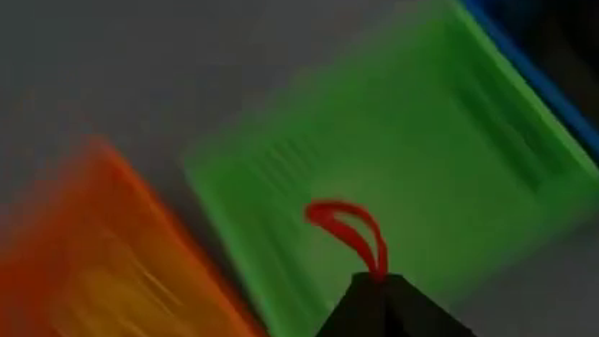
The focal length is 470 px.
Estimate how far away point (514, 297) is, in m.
0.24
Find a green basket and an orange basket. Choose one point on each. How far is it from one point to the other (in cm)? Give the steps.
Green basket: at (415, 134), depth ~ 26.6 cm
Orange basket: at (98, 307), depth ~ 27.8 cm
Offset across the image ~ 21.1 cm
Depth offset = 27.8 - 26.6 = 1.2 cm
Distance = sqrt(offset across the image**2 + depth offset**2) = sqrt(21.1**2 + 1.2**2) = 21.1 cm
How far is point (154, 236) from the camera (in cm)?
27.9
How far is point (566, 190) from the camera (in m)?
0.20
